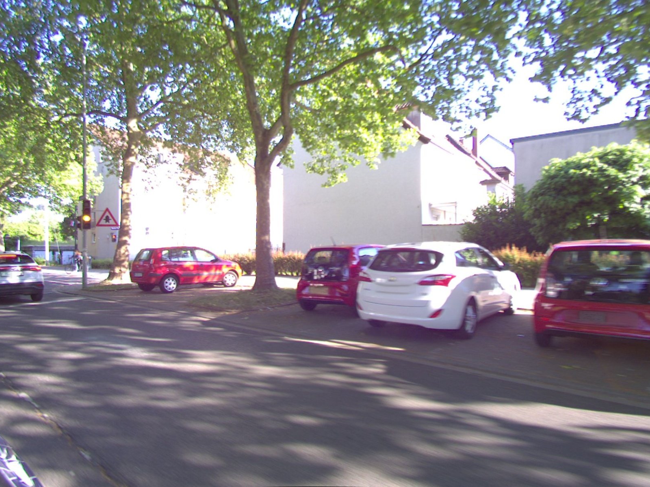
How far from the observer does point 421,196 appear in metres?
22.0

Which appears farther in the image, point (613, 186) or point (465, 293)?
point (613, 186)

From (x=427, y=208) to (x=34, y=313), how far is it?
60.4 ft

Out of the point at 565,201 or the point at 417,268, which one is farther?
the point at 565,201

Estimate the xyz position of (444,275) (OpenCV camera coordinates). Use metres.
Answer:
(1.75, 0.46, 5.98)

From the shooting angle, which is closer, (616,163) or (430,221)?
(616,163)

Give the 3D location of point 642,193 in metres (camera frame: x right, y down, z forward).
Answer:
(9.42, -1.44, 12.22)

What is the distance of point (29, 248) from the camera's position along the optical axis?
5913cm

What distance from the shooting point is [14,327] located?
25.8 feet

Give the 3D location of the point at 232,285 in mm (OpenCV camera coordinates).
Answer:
(-3428, 1510, 15033)

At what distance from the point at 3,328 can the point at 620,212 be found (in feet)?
57.7

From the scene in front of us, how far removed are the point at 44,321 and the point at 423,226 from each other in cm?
1768

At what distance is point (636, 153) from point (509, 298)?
8.78m

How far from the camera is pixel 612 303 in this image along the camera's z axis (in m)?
4.92

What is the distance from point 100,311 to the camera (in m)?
9.82

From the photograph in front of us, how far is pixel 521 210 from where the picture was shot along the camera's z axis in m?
16.5

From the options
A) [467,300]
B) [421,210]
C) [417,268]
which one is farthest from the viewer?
[421,210]

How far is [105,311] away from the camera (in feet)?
32.0

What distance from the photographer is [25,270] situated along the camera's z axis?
11171mm

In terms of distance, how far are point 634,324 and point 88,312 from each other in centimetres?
1053

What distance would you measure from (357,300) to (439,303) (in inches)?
56.6

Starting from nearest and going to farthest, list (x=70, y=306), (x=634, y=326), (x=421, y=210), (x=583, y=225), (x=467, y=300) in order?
(x=634, y=326) → (x=467, y=300) → (x=70, y=306) → (x=583, y=225) → (x=421, y=210)

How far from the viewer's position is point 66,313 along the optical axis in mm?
9568
